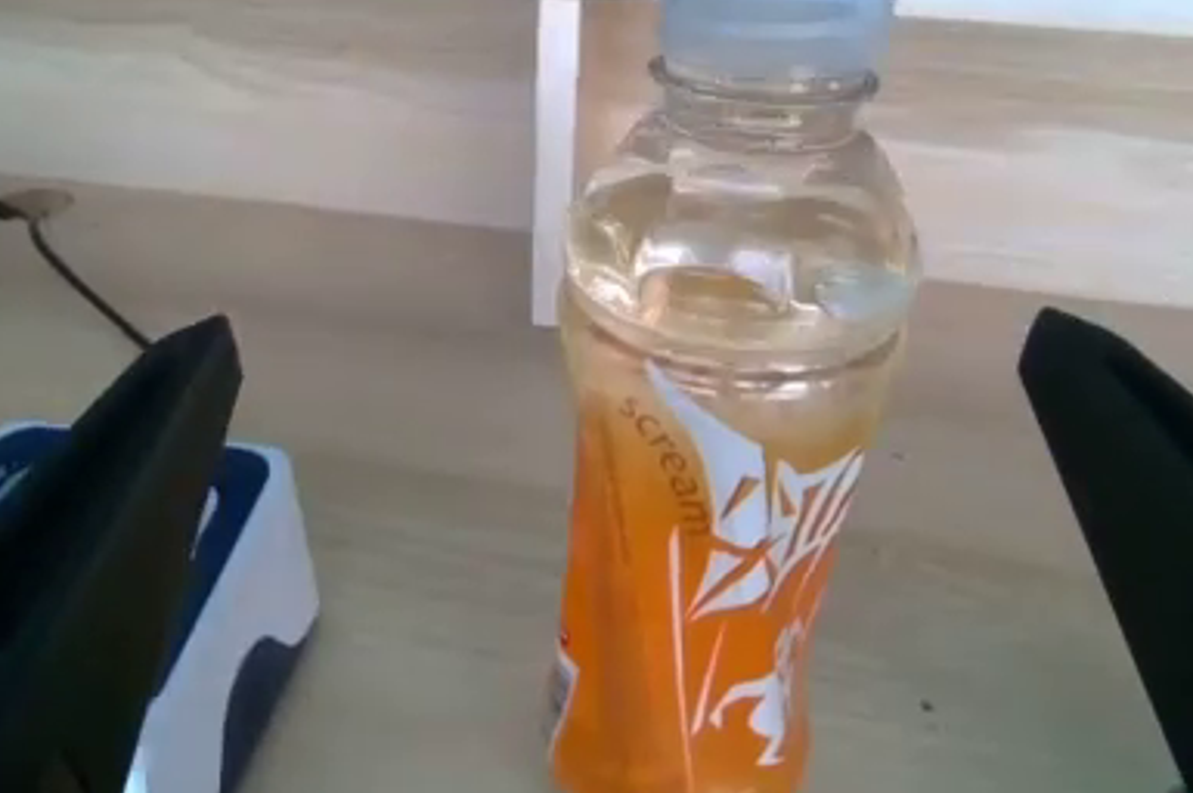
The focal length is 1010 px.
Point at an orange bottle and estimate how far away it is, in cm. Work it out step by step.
Location: (742, 243)
Opposite edges: (564, 348), (895, 356)
Apparent size = √((895 − 564)² + (356 − 348)²) = 331 px
Physical size ≈ 5.9 cm
Depth = focal length × physical size / apparent size = 1010 × 5.9 / 331 = 18.0 cm
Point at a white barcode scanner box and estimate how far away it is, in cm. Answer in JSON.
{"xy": [252, 593], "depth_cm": 27.0}
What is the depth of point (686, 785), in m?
0.230
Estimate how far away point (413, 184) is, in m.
0.531
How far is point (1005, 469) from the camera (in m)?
0.386
